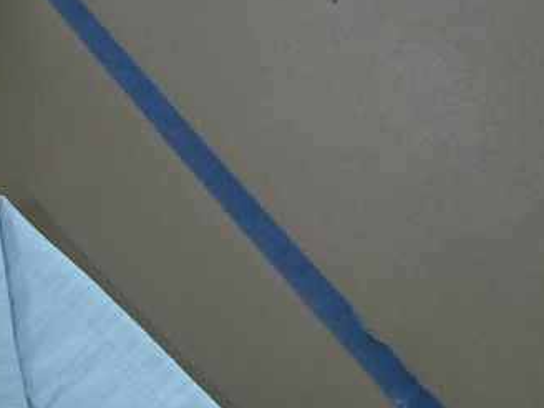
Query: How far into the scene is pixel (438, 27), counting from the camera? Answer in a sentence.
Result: It's 262 mm away.
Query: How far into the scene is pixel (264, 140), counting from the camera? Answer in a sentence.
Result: It's 266 mm away.
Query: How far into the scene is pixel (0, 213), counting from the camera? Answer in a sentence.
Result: It's 280 mm away.
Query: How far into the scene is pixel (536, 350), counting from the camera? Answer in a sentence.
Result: It's 207 mm away.
